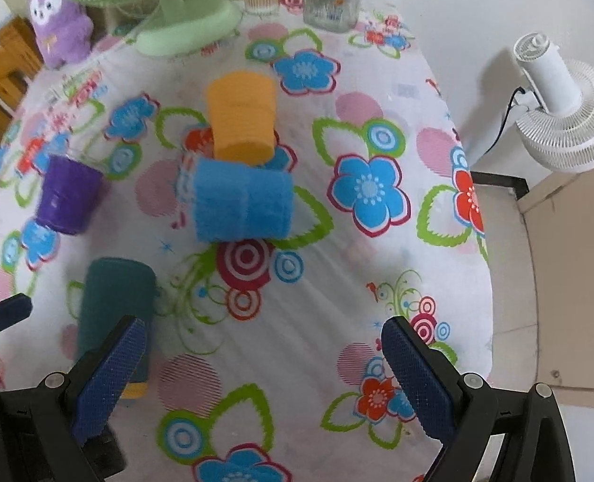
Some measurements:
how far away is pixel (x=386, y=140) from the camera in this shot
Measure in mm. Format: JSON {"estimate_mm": 288}
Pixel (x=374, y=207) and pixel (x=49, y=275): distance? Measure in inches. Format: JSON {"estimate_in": 14.0}
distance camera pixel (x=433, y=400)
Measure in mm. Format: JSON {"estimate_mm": 72}
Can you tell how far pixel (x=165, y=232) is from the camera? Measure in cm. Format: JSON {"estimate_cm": 25.3}
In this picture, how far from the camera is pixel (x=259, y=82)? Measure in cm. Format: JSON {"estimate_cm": 23.1}
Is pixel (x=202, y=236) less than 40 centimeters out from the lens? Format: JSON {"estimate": true}
